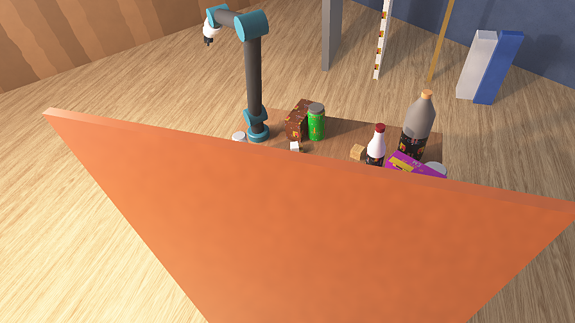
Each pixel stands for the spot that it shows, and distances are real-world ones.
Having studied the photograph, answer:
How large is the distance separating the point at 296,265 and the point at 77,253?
75.80 inches

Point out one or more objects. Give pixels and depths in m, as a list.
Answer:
- cube (357,152): 1.208 m
- box (298,121): 1.259 m
- jar (316,121): 1.236 m
- bottle (377,147): 1.055 m

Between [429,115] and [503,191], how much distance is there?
2.090ft

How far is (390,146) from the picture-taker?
1272 millimetres

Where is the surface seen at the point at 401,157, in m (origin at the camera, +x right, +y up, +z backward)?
(0.339, 0.010, -0.967)

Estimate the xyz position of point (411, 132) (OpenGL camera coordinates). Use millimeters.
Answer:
(405, 94, -1066)

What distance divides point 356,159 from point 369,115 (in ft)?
5.439

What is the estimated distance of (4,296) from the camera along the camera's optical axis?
6.275 ft

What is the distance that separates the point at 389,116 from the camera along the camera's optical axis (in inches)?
108.24

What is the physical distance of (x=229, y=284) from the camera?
1.010 meters

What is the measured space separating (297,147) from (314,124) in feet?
0.360

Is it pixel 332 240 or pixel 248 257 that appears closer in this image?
pixel 332 240

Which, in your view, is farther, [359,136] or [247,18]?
[359,136]

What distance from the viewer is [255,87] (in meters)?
1.110

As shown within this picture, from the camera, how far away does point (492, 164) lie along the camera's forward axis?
2.324 m

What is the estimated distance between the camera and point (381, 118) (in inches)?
107.89

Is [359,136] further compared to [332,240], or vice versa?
[359,136]

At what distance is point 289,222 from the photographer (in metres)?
0.615
